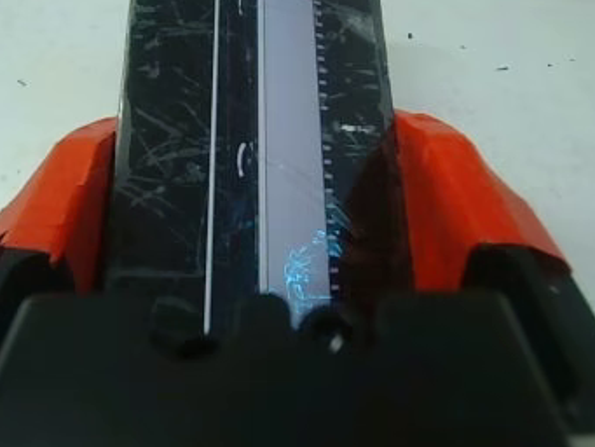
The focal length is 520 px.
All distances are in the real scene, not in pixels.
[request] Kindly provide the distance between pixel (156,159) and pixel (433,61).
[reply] approx 5.9 inches
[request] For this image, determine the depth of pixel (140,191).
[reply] That's 4.0 inches.
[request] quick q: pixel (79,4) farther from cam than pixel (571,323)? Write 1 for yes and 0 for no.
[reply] 1
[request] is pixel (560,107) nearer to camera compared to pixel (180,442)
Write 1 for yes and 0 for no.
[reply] 0
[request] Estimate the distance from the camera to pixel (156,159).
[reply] It's about 4.1 inches away.
